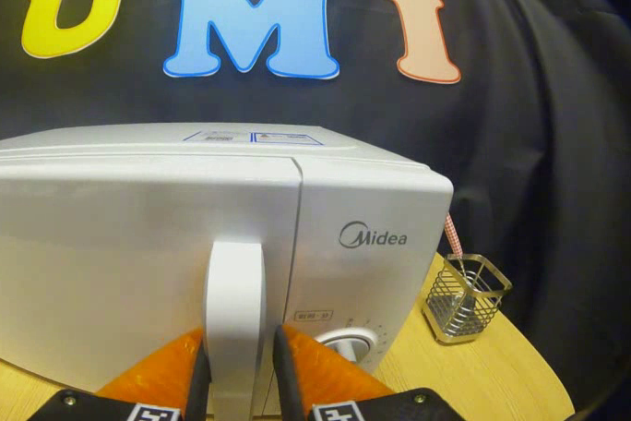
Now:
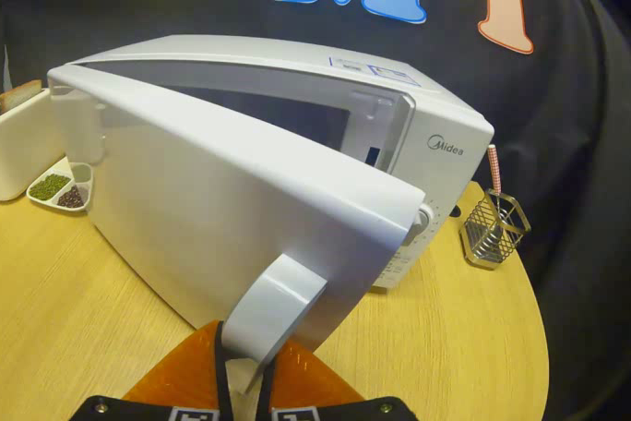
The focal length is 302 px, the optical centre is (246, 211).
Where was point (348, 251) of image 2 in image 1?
moved
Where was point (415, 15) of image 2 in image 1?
[327, 68]
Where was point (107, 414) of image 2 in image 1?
on the gripper
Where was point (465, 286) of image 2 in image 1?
[445, 371]
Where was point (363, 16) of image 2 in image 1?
[270, 80]
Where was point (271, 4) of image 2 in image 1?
[170, 81]
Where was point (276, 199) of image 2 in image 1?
moved
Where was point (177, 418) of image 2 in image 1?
on the gripper
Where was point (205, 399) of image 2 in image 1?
on the gripper
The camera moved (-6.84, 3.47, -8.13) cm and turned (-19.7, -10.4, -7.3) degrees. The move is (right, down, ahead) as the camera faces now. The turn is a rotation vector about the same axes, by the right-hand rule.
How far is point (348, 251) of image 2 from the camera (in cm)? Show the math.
Same point in image 1: it moved, so can't triangulate
Estimated depth ≈ 9.5 cm
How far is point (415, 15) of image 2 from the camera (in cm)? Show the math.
Same point in image 1: (327, 68)
Lens distortion: too large to triangulate
Estimated depth ≈ 41.4 cm
